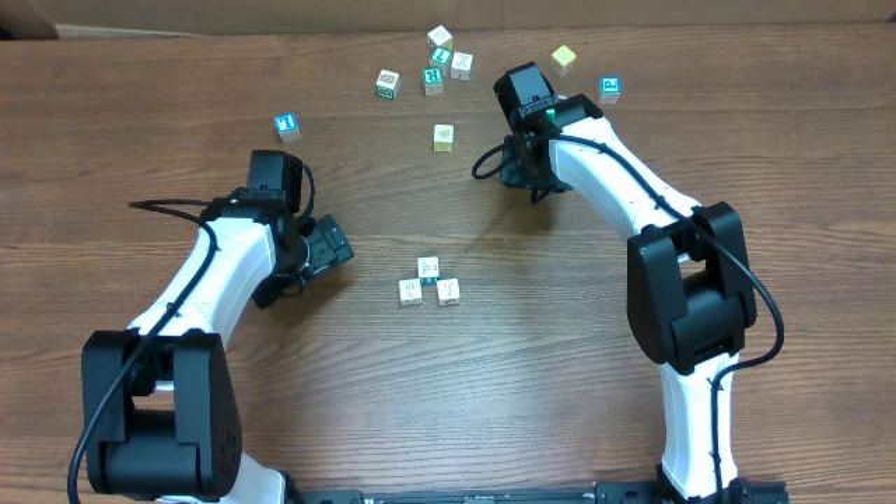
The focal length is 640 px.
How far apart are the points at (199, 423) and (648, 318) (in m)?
0.369
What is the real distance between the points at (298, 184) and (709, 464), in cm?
53.5
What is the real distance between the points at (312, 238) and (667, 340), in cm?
45.9
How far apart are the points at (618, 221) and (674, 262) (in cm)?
8.6
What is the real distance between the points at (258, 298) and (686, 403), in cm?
52.7
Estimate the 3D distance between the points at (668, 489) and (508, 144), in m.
0.469
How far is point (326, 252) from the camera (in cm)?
80.9
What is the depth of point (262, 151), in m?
0.709
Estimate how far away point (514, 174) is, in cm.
86.8
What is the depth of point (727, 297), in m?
0.550
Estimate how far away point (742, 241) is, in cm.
53.4
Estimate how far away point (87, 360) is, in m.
0.441
